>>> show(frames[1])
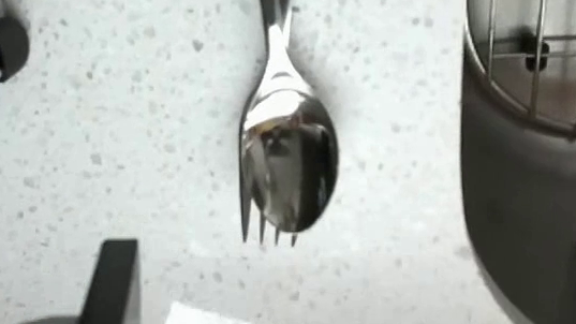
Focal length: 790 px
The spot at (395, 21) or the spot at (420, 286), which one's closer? the spot at (395, 21)
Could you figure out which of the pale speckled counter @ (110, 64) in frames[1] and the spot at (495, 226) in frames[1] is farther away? the spot at (495, 226) in frames[1]
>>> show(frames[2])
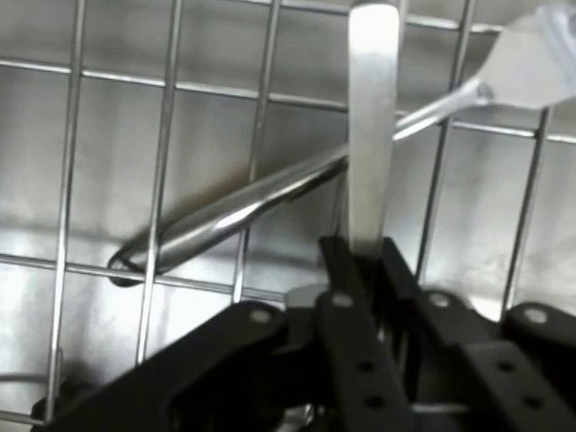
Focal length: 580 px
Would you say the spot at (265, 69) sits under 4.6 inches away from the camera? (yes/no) no
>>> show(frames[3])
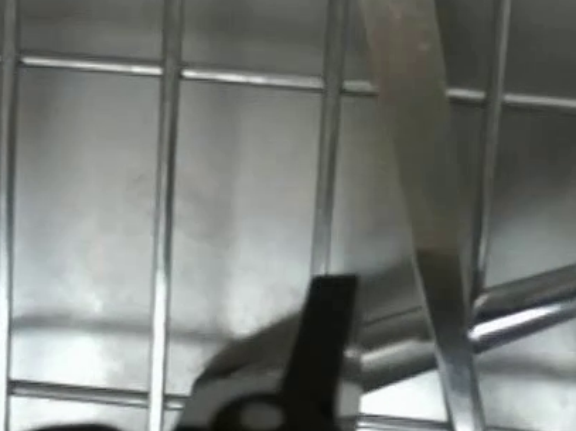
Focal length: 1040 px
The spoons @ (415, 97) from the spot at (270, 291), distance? around 2.1 inches
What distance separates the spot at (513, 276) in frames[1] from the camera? around 13.1 inches
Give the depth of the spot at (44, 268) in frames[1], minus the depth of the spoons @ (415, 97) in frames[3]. 5.7 inches
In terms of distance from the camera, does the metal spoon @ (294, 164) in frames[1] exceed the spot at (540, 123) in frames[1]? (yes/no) no
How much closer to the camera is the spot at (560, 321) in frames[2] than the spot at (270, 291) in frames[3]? 3.3 inches
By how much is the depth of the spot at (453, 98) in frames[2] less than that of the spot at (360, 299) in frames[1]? 5.4 inches
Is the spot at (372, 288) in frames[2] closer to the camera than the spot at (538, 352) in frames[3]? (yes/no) yes
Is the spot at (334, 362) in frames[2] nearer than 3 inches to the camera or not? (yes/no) no
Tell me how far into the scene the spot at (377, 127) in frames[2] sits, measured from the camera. around 5.5 inches
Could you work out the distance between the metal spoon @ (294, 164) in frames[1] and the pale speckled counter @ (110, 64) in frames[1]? around 3.0 inches
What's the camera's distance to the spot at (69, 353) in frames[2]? around 7.8 inches
